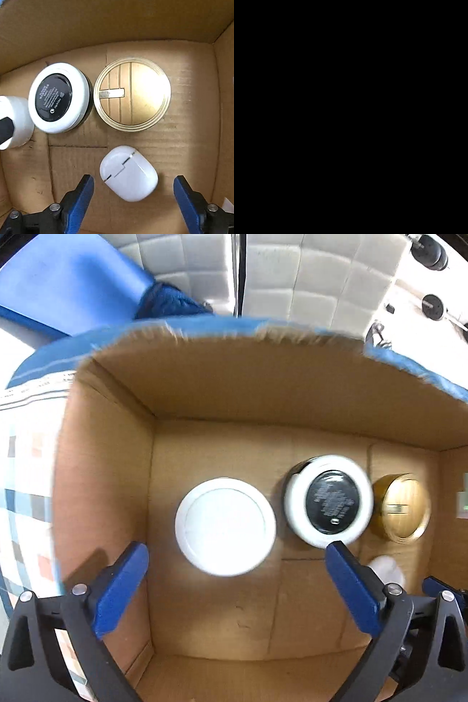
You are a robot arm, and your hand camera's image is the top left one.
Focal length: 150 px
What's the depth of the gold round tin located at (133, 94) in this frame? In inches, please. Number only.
4.4

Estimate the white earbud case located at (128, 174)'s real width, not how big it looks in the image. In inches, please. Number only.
2.1

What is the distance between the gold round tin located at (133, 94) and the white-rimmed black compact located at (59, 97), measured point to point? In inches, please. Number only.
2.8

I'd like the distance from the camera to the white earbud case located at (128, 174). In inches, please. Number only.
5.0

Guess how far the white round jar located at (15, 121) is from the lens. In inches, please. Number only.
5.0

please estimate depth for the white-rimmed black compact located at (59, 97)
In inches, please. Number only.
4.9

